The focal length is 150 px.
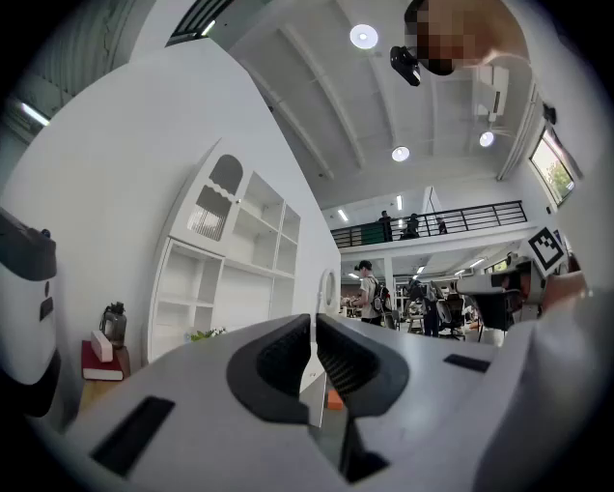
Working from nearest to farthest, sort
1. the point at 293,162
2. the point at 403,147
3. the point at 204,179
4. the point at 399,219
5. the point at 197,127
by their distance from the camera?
1. the point at 204,179
2. the point at 197,127
3. the point at 293,162
4. the point at 403,147
5. the point at 399,219

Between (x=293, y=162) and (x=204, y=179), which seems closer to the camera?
(x=204, y=179)

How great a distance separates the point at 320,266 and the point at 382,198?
4.519 meters

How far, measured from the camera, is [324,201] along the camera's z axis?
19.060ft

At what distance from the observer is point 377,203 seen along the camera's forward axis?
538.1 cm

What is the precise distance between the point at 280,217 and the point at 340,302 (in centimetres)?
219.8

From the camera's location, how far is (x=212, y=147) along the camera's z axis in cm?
67.1

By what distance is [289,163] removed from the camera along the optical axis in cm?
186.5

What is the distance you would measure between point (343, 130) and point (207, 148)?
477.9 cm

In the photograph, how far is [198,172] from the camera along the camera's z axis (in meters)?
0.578

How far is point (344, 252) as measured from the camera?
4869 mm

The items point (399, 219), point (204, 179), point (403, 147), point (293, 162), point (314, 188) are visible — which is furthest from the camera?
point (314, 188)

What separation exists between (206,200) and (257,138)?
3.970 feet

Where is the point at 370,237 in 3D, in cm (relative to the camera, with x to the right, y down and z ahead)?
(216.8, -29.5, 475.2)

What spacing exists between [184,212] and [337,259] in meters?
2.802

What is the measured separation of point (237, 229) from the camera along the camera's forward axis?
106.7cm

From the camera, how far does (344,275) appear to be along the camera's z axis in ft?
16.821

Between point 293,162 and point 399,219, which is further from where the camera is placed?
point 399,219

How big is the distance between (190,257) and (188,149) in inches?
29.65

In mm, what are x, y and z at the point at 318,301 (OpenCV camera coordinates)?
(165, 825, 2099)

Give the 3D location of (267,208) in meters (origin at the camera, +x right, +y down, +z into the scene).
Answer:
(-0.363, -0.349, 1.302)

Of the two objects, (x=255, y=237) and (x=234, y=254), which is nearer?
(x=234, y=254)

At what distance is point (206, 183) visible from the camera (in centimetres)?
61.5
